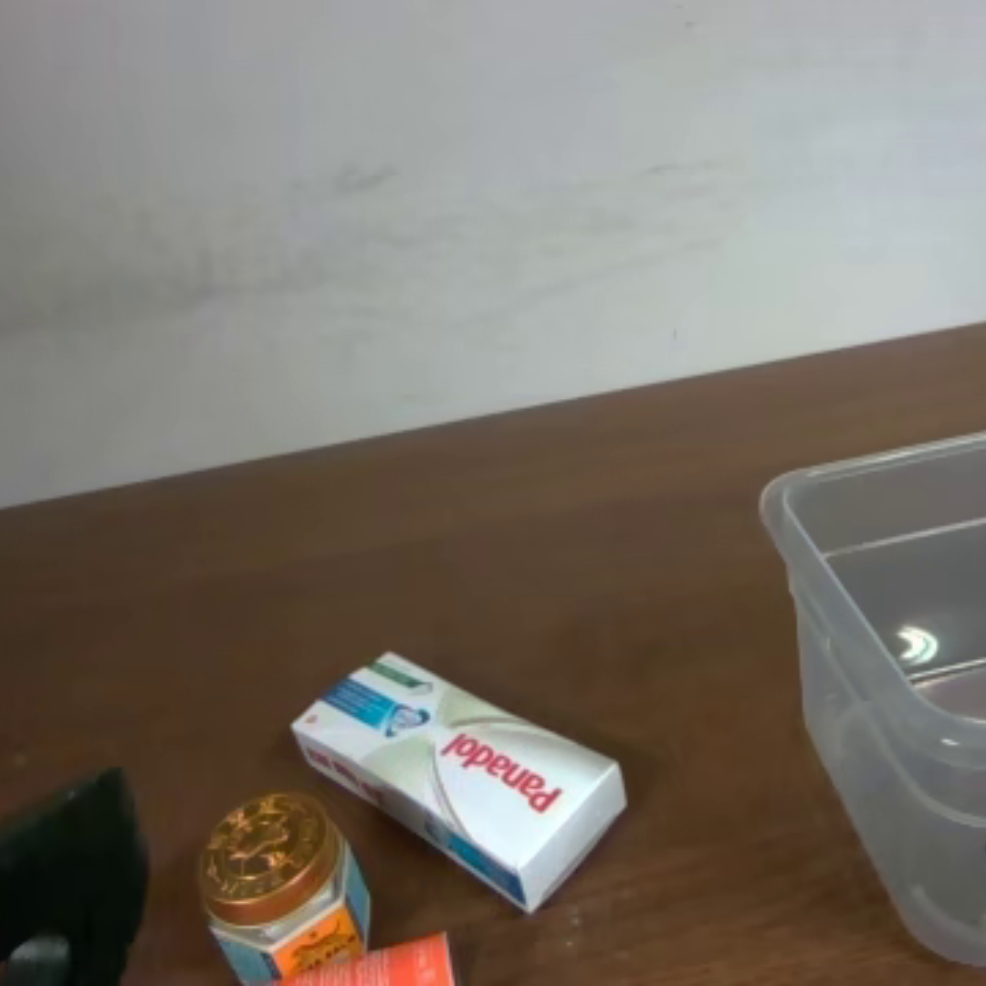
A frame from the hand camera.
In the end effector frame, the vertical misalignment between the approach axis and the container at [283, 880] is 0.128m down.
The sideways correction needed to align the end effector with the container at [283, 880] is 0.080m to the left.
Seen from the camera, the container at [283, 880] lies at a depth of 0.241m.
